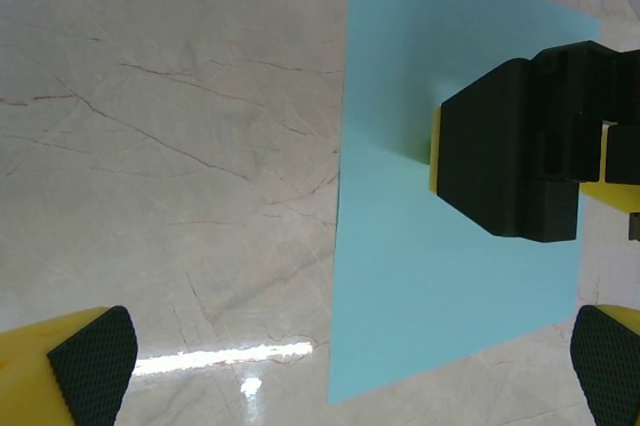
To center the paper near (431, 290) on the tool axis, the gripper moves 4.0cm right and 8.2cm down.
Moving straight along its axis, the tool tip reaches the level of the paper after 10.1cm.
